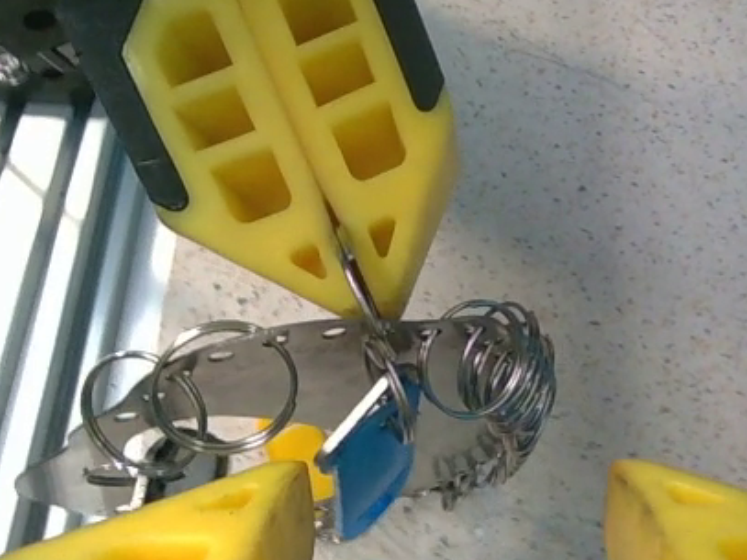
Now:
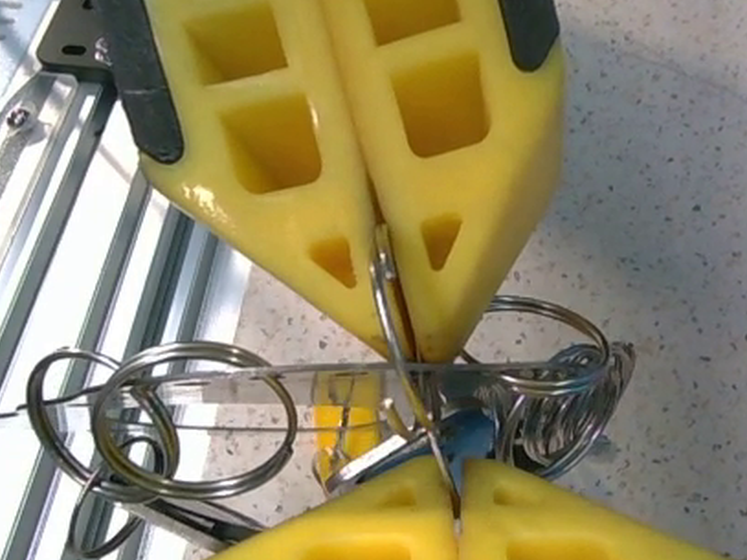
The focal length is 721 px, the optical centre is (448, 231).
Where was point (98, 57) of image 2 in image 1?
out of view
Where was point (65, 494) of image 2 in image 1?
[1, 499]
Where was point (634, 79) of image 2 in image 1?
[521, 73]
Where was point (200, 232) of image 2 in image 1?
[120, 239]
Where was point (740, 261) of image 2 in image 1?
[622, 234]
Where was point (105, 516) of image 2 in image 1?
[43, 516]
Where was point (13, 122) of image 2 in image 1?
out of view
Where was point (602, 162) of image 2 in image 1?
[495, 151]
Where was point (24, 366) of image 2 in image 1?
out of view
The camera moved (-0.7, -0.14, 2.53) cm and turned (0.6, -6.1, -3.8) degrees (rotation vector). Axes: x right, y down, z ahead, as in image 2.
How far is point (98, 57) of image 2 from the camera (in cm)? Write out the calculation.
Same point in image 1: out of view, so can't triangulate
Depth by eye ≈ 33.2 cm
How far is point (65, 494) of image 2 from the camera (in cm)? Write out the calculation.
Same point in image 1: (1, 499)
Lens distortion: small
Without the rotation = (1, 499) rotated by (-0.6, 6.1, 3.8) degrees = (84, 466)
Shift in y = 466 - 494 = -28 px
Pixels from centre = 466 - 231 = 235 px
Depth = (focal length × move down - pixels from centre × move ahead) / shift = (721 × (-0.14) - 235 × 2.53) / (-28) = (-100.94 - 594.55) / (-28) = -695.49 / (-28) = 24.8 cm
